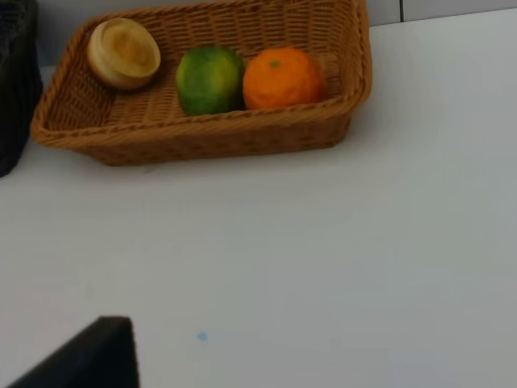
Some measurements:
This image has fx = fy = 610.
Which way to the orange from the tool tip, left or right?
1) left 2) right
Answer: 1
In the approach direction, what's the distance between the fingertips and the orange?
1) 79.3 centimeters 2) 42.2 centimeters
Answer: 2
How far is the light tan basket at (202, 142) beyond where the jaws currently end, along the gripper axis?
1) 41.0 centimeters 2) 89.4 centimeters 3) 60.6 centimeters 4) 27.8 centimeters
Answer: 1
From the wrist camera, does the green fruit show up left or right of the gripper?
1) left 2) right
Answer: 1
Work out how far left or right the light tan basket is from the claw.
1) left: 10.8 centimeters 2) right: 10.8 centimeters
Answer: 1
